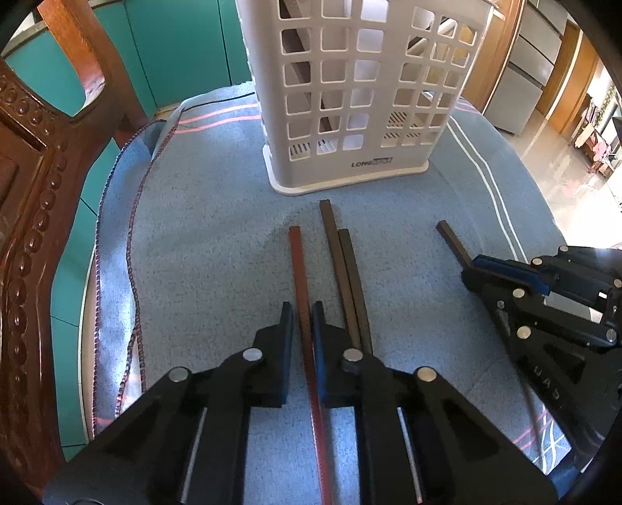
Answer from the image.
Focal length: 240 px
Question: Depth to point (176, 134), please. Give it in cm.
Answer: About 18.0cm.

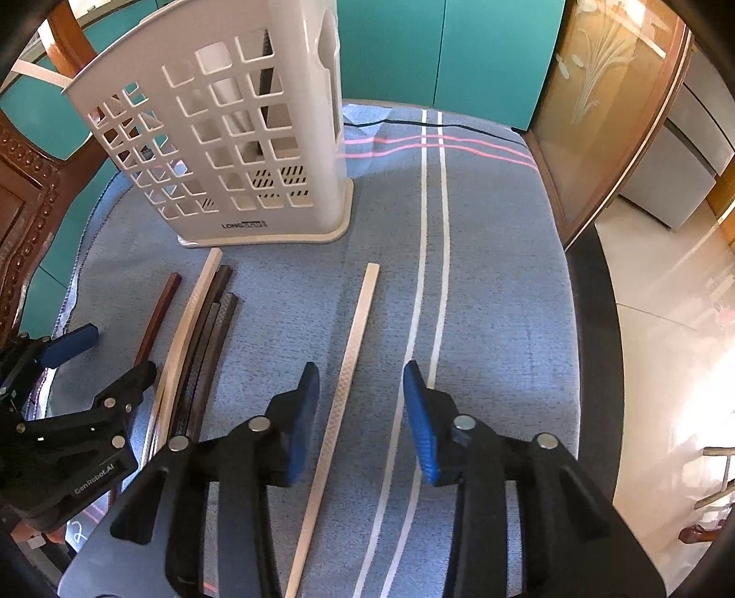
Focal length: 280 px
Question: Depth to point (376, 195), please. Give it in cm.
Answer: About 17.9cm.

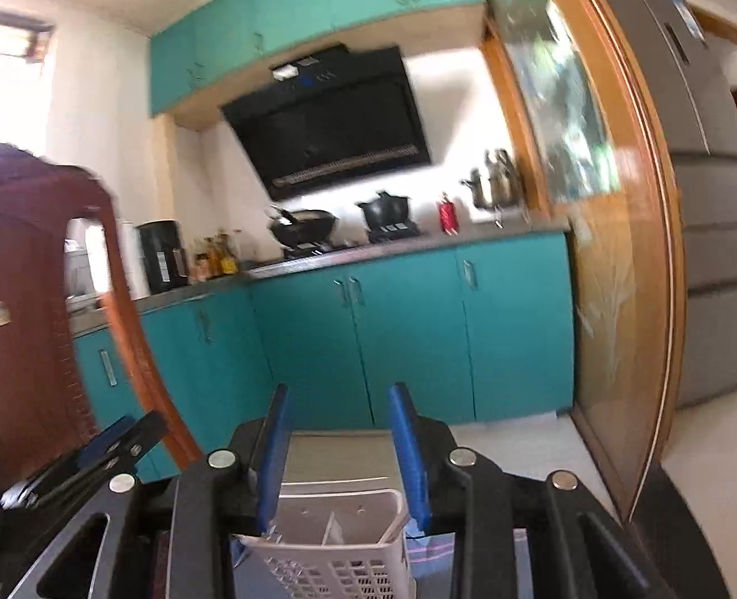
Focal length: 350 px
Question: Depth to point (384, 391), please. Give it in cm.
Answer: About 133.7cm.

